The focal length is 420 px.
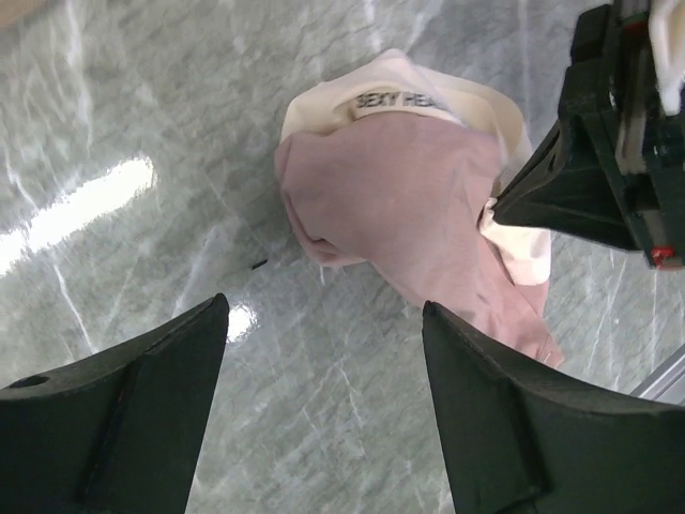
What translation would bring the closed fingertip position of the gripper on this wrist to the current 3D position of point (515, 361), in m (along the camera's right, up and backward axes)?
(0.044, -0.005, 0.058)

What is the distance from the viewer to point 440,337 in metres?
0.125

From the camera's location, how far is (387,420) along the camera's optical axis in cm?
28.3

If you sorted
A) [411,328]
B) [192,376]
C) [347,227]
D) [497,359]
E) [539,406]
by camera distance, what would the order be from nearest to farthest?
1. [539,406]
2. [497,359]
3. [192,376]
4. [347,227]
5. [411,328]

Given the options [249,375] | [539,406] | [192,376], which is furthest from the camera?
[249,375]

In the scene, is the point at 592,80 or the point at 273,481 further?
the point at 273,481

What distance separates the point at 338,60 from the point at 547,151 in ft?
0.396

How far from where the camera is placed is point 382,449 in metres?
0.286

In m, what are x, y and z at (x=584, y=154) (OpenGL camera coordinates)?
(0.092, 0.040, -0.156)

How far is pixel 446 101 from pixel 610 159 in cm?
12.9

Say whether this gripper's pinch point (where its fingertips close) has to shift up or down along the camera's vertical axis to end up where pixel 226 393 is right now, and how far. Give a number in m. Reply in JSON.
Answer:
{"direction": "down", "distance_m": 0.060}

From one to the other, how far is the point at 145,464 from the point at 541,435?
0.257 feet

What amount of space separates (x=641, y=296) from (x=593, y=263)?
0.067 meters

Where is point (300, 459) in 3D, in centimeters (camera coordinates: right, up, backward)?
(-2.6, -12.8, -26.6)

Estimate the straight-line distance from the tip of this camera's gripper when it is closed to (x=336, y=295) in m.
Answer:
0.106

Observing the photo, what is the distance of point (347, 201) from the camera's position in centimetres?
20.1

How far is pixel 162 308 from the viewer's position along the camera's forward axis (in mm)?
223

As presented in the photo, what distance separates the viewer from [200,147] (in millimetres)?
216

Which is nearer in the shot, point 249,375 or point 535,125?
point 249,375

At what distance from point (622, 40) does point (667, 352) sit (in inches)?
13.74

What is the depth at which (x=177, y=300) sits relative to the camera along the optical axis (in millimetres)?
225

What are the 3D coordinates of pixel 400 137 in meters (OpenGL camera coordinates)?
(0.028, 0.058, -0.198)

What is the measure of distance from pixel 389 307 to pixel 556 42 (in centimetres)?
21.0

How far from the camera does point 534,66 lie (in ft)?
0.902

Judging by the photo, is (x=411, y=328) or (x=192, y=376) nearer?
(x=192, y=376)

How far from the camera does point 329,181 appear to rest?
203mm

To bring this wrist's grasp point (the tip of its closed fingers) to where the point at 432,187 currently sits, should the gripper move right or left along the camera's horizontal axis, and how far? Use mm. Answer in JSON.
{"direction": "right", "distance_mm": 50}
